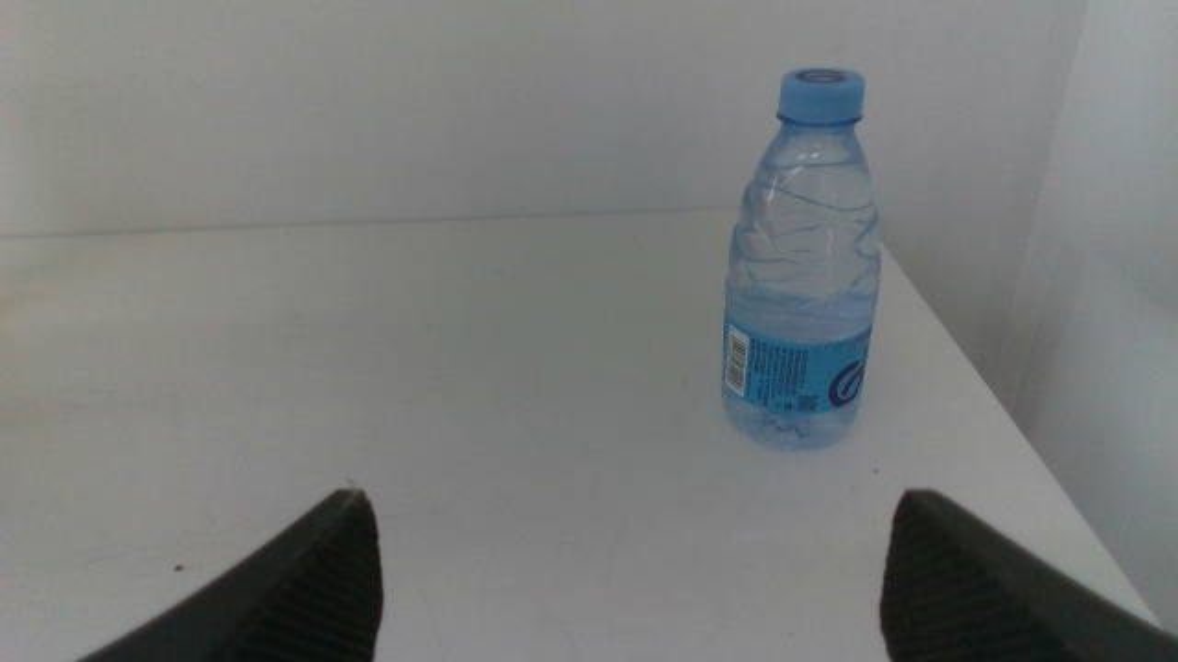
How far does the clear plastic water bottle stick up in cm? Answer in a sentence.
Its top is 17.2 cm up.

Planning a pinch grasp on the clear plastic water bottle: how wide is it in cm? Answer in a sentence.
My estimate is 6.2 cm.

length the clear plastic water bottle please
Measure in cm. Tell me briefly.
Maybe 16.8 cm.

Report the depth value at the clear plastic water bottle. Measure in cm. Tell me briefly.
34.6 cm.

